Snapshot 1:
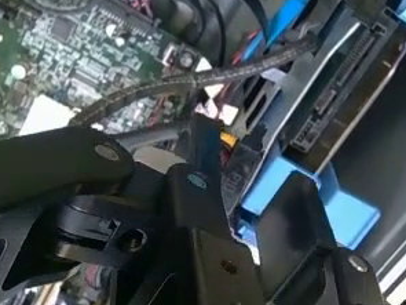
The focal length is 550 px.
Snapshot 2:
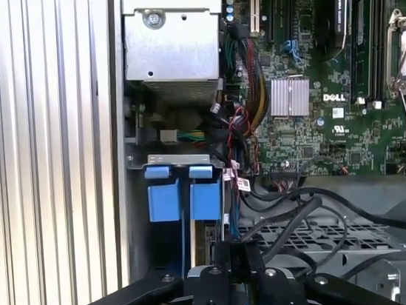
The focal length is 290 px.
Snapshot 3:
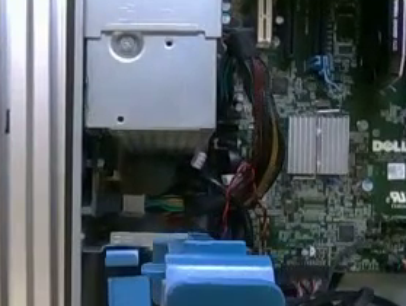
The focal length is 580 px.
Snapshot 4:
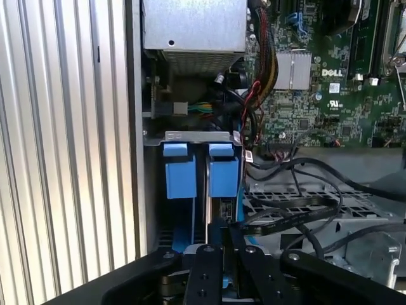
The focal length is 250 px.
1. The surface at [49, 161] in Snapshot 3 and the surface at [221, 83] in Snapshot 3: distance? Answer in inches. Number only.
5.7
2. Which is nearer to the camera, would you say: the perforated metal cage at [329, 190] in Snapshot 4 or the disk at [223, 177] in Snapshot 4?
disk
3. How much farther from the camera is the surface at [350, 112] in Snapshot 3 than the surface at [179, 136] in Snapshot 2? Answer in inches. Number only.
6.6
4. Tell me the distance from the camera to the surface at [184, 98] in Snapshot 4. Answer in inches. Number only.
11.8
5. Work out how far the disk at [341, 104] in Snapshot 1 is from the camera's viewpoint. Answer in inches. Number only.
8.2
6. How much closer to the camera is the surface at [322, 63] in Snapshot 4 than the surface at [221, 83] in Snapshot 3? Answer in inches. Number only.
4.0
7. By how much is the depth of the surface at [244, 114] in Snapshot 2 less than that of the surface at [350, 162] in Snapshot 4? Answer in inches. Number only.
2.4
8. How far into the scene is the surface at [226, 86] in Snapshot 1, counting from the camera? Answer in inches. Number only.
11.1
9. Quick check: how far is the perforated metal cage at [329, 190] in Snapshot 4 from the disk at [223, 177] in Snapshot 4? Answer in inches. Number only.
9.0
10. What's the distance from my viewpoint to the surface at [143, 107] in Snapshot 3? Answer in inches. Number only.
11.1
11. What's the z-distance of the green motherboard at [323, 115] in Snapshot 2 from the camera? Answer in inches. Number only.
13.6
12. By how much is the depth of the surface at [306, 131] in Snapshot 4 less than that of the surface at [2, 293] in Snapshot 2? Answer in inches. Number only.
2.0
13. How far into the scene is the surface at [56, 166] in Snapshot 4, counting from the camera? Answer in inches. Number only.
12.6
